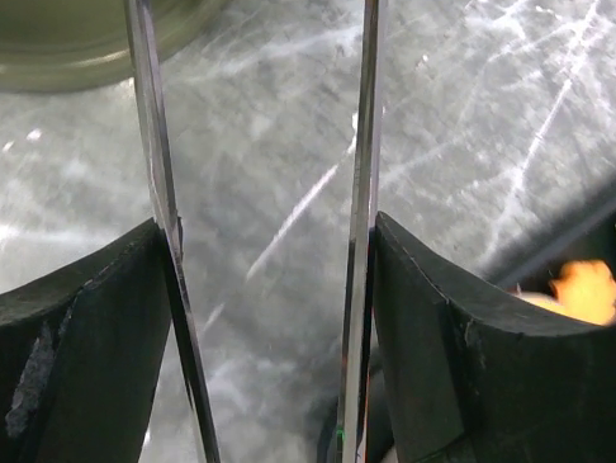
Hey, is the black tray at (583, 234) within 31 centimeters of your fingertips right now? -> yes
